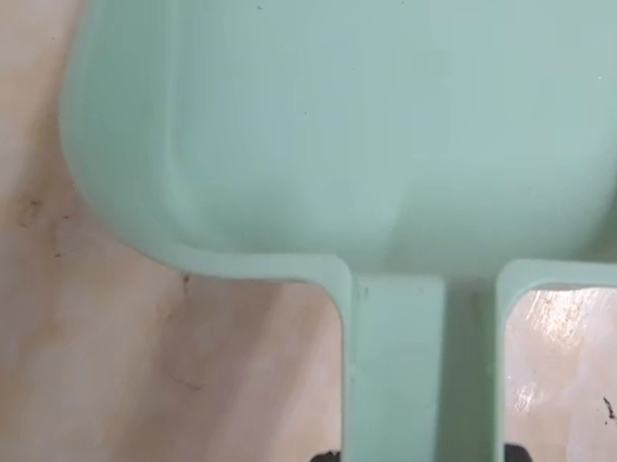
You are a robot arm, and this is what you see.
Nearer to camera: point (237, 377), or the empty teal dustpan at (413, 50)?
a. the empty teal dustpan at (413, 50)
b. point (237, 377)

a.

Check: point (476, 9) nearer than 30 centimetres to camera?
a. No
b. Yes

b.

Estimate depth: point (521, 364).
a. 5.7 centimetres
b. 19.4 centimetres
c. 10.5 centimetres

b.

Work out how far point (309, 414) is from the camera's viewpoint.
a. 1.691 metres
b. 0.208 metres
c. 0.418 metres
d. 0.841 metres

b.

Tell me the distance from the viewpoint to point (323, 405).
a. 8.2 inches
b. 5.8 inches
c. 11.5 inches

a.

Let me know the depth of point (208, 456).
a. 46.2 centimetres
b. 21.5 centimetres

b.

